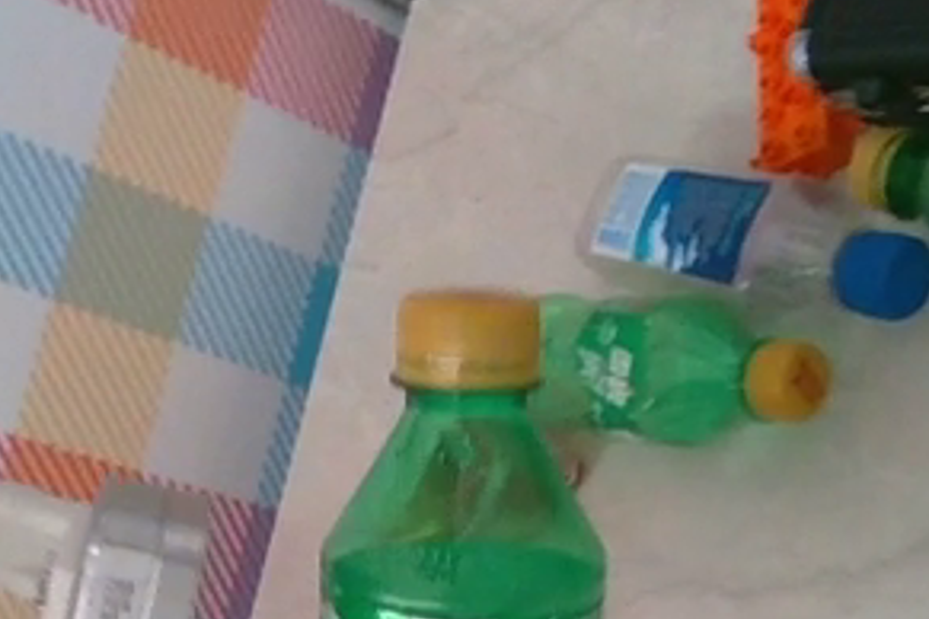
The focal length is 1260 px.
Suppose a coordinate system puts the blue-capped bottle located at (774, 237) at a higher x than the yellow cap located at (461, 339). Toward which image side, right or left, does x increase?
A. right
B. left
=> A.
The arm nudges the blue-capped bottle located at (774, 237) directly toward the yellow cap located at (461, 339). In which image direction does the blue-capped bottle located at (774, 237) move, right or left?
A. right
B. left
=> B.
